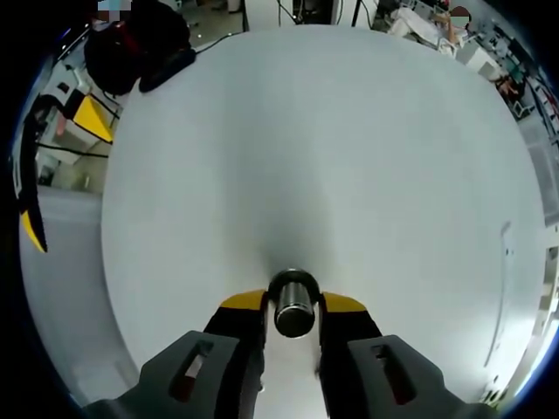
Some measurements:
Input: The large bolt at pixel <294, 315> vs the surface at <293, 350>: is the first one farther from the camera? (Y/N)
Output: N
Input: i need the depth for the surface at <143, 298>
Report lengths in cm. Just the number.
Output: 13.5
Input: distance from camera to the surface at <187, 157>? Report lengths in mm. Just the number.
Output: 158
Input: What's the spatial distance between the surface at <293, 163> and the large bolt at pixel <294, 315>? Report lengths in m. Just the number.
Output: 0.115
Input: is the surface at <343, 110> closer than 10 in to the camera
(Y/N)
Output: Y
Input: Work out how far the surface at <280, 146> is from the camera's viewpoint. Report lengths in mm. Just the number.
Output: 155
